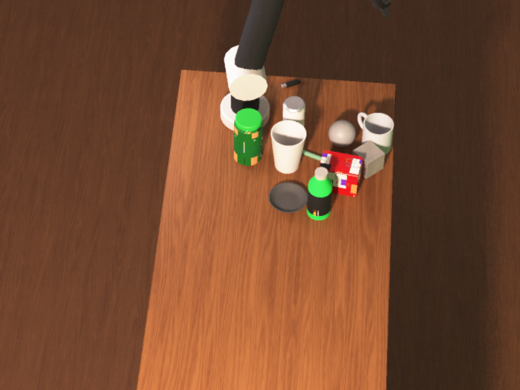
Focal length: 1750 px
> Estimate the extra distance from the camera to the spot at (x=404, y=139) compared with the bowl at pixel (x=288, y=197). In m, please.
1.10
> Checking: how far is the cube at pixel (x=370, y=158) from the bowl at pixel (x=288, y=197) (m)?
0.22
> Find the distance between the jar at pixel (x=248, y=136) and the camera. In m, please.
4.15
